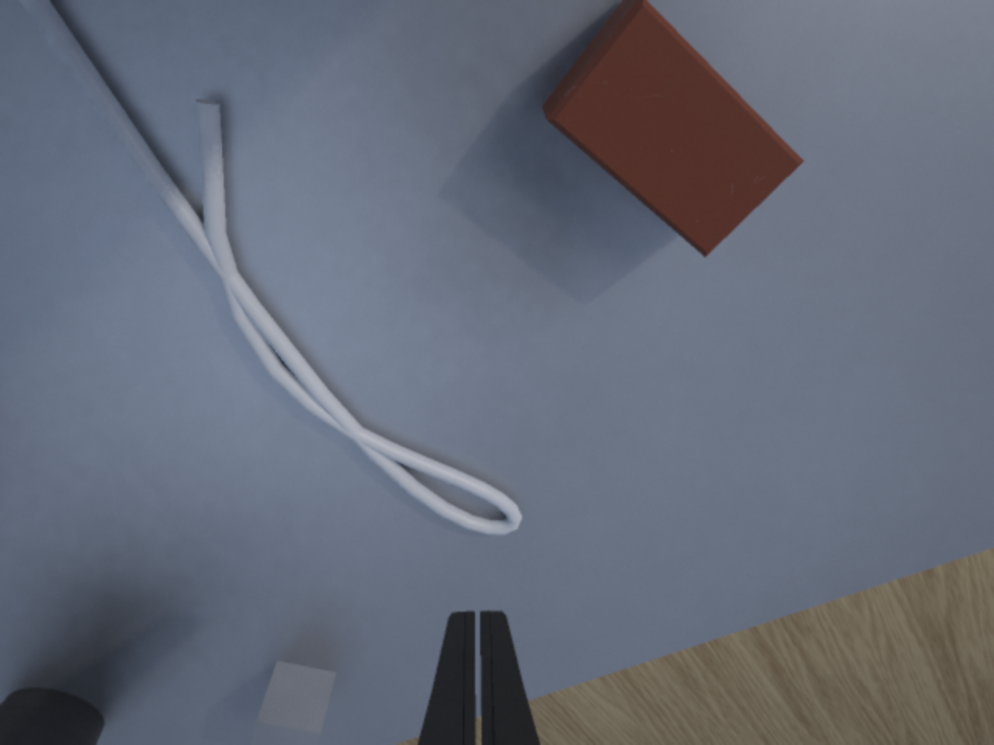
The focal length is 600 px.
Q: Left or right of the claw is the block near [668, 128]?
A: right
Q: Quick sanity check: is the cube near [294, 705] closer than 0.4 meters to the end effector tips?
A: yes
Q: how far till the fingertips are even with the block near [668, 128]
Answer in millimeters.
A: ~54 millimeters
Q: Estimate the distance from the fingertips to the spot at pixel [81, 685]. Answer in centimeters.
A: ~26.9 centimeters
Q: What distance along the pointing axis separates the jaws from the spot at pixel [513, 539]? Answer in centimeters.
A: ~8.5 centimeters
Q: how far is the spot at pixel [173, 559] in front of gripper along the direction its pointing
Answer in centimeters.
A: ~9.2 centimeters
